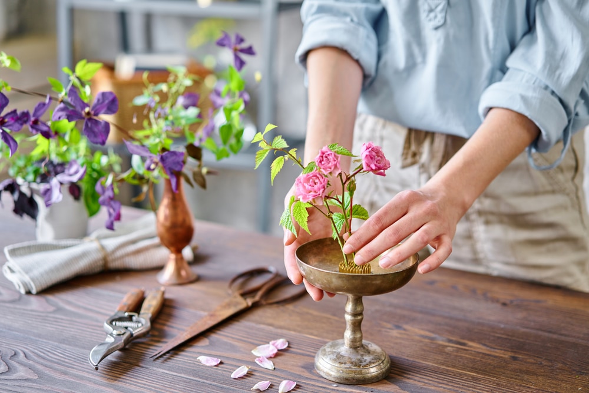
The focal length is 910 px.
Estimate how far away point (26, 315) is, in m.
1.147
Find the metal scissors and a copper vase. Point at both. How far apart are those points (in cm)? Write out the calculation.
Metal scissors: at (240, 301), depth ≈ 117.7 cm
Copper vase: at (174, 234), depth ≈ 123.9 cm
Gap in the image plane ≈ 12.6 cm
Depth gap = 123.9 - 117.7 = 6.2 cm
Total distance = √(gap in the image plane² + depth gap²) = √(12.6² + 6.2²) = 14.0 cm
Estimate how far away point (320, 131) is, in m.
1.192
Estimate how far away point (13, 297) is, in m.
1.195
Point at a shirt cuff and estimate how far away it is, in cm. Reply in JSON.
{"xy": [528, 105], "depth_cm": 115.0}
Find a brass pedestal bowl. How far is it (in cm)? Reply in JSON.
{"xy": [354, 286], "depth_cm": 96.9}
